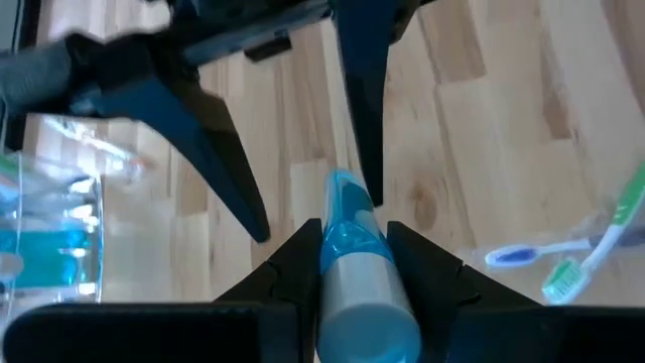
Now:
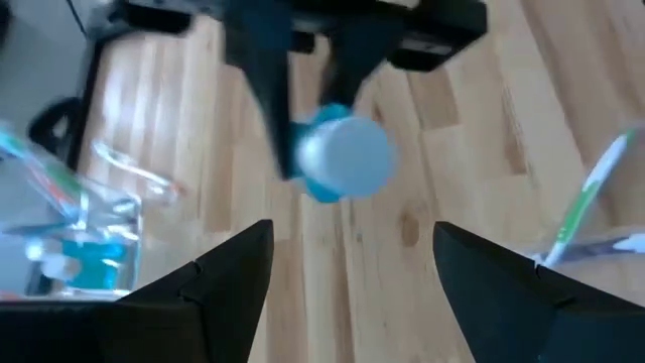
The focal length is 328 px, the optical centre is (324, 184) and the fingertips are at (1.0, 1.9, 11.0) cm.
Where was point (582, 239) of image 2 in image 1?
[642, 221]
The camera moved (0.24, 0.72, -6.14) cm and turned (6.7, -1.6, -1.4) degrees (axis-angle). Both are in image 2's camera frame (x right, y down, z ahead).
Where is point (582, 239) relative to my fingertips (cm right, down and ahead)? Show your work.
In image 1: (642, 221)
Lens distortion: small
Without the rotation = (642, 221) rotated by (-6.7, 1.6, 1.4) degrees = (666, 271)
Shift in x = 666 - 582 = 84 px
Pixels from centre = 666 - 324 = 342 px
Depth = (focal length · move right - pixels from centre · move ahead) / shift = (328 · 0.24 - 342 · (-6.14)) / 84 = (78.72 - (-2099.88)) / 84 = 2178.6 / 84 = 25.9 cm
Right of the camera ≈ 20.7 cm
Down from the camera ≈ 4.5 cm
From the fingertips = (right, down, depth) - fingertips = (20.7, 4.5, 25.9) - (1.0, 1.9, 11.0) = (19.7, 2.6, 14.9) cm
Between the fingers? no
